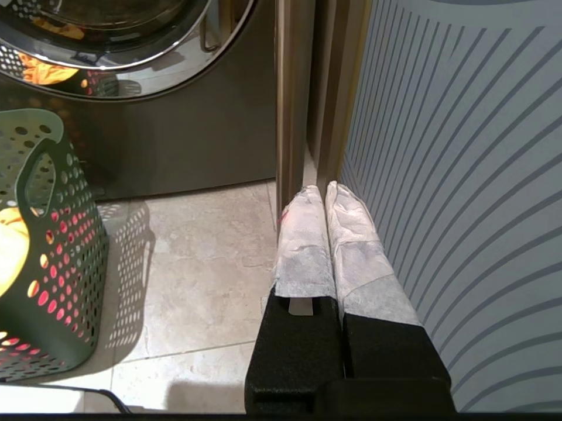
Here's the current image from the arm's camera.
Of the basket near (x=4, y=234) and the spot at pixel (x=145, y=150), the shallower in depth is the basket near (x=4, y=234).
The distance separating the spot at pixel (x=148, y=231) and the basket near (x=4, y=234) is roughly 27.7 cm.
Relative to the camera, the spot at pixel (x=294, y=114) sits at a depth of 28.1 cm.
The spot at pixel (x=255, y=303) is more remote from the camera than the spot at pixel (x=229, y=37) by 12.6 cm.
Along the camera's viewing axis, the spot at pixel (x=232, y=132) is 80.2 cm out.
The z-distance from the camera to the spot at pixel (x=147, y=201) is 92.5 cm.
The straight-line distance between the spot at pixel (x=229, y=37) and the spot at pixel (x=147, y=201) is 45.8 cm.
